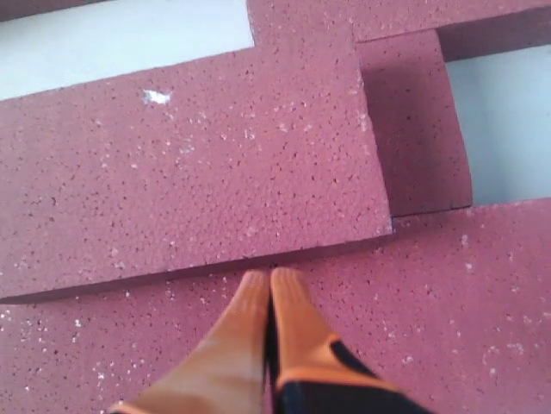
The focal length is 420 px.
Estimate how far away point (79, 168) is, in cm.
24.2
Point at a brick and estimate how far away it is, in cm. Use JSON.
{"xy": [408, 90], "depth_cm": 27.7}
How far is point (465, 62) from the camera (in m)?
0.328
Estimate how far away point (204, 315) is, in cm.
26.2
